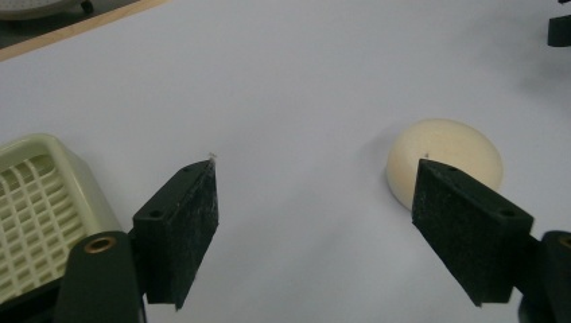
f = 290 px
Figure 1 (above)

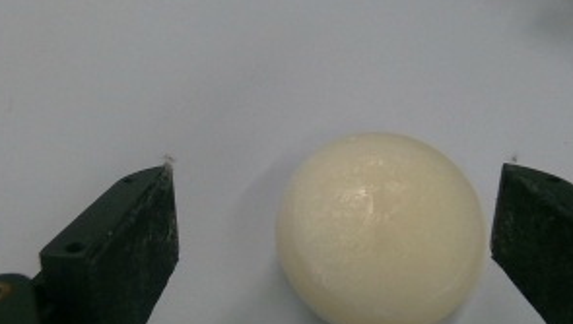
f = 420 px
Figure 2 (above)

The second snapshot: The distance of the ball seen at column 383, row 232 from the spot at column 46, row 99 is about 0.171 meters.
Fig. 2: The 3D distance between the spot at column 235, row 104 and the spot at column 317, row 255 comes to 0.094 meters.
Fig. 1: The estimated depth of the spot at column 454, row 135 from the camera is 0.189 meters.
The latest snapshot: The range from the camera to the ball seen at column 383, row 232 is 0.127 meters.
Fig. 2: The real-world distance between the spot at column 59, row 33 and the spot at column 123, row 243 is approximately 0.194 meters.
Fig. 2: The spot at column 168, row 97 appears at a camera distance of 0.199 meters.
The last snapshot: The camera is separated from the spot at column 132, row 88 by 0.203 meters.
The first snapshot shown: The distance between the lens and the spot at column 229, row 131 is 0.239 meters.
